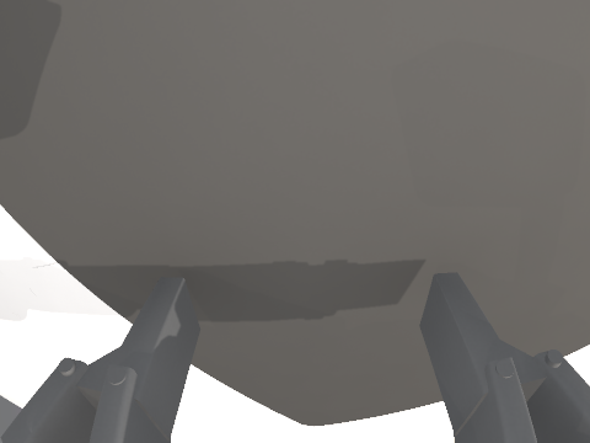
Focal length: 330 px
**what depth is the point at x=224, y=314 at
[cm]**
Maybe 11.9 centimetres.

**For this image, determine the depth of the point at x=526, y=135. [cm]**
The depth is 6.8 centimetres.

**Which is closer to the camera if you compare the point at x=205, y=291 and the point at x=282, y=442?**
The point at x=205, y=291 is the nearer one.

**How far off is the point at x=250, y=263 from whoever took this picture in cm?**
About 9.9 centimetres.

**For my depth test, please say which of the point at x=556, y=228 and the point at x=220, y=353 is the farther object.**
Looks like the point at x=220, y=353.

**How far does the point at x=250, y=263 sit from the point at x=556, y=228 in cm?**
Best guess: 10.3 centimetres.

